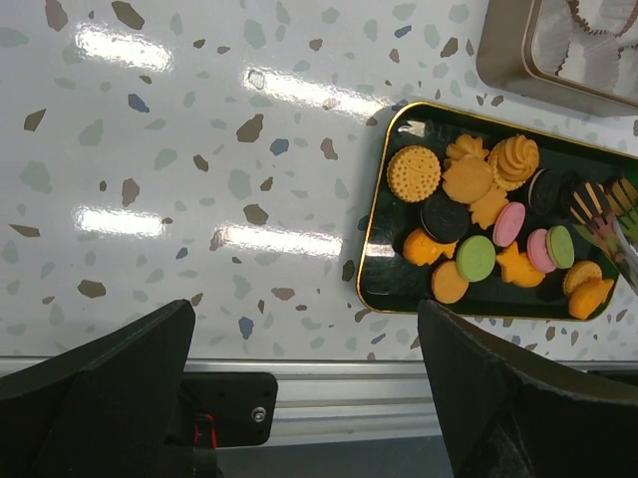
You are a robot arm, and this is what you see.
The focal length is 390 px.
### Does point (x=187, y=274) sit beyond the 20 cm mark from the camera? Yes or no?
yes

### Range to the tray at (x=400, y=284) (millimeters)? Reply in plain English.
The camera is separated from the tray at (x=400, y=284) by 368 mm.

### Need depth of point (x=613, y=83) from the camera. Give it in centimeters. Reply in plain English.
Point (x=613, y=83) sits 35.0 cm from the camera.

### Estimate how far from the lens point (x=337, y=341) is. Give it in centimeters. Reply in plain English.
From the lens, point (x=337, y=341) is about 36.7 cm away.

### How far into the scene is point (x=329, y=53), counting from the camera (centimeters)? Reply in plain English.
Relative to the camera, point (x=329, y=53) sits at a depth of 30.0 cm.

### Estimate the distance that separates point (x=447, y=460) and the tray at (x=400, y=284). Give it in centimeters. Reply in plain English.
Taking depth into account, point (x=447, y=460) and the tray at (x=400, y=284) are 23.5 cm apart.

